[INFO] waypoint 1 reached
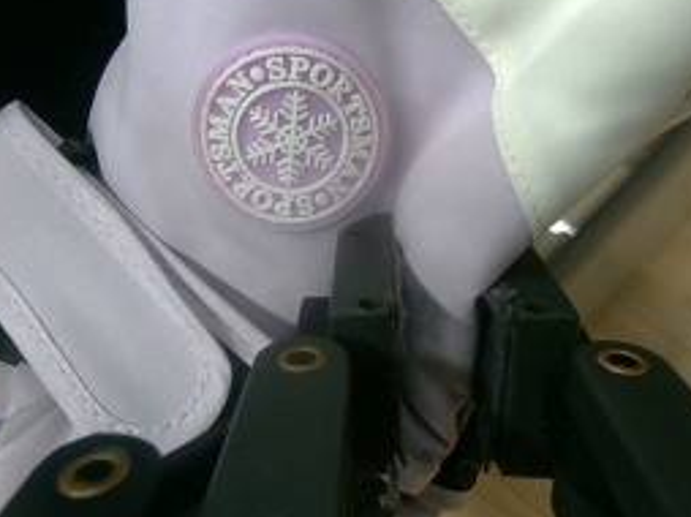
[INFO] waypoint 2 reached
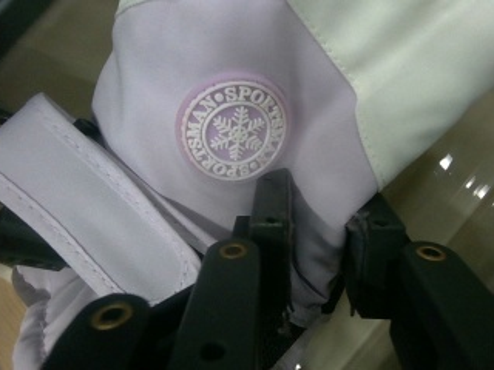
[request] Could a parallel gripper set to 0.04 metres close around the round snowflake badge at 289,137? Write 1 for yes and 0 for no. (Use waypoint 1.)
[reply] 1
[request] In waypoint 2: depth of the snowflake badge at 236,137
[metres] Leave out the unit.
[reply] 0.085
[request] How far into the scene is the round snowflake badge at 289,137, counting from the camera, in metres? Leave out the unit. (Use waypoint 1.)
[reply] 0.087
